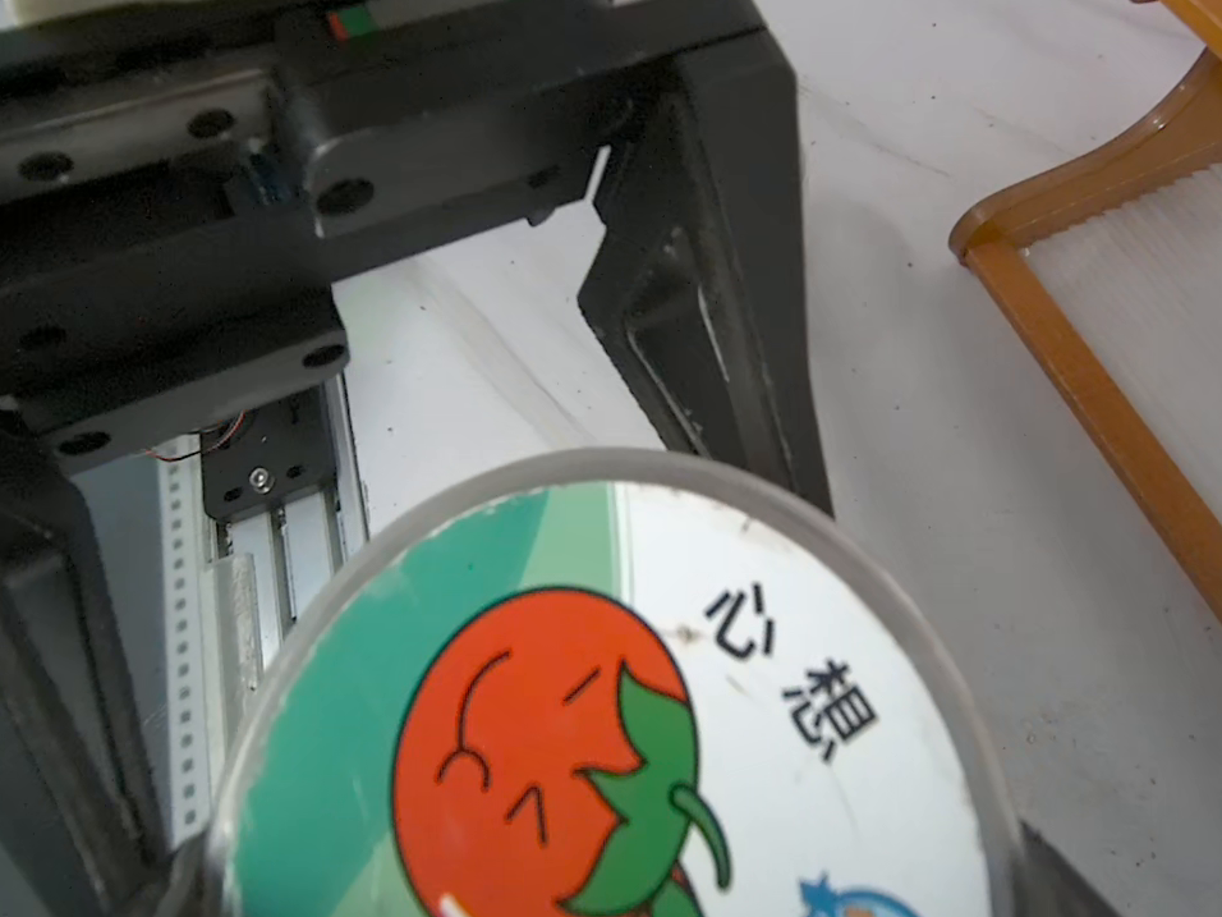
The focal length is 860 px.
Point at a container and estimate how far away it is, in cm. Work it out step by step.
Location: (616, 843)
Opposite edges: (216, 808), (1011, 808)
Size in the image = 1011 - 216 = 795 px
Real size ≈ 7.4 cm
Distance from the camera = focal length × real size / size in the image = 860 × 7.4 / 795 = 8.0 cm
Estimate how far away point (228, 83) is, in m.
0.100
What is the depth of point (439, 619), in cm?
8.4
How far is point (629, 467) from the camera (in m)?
0.088
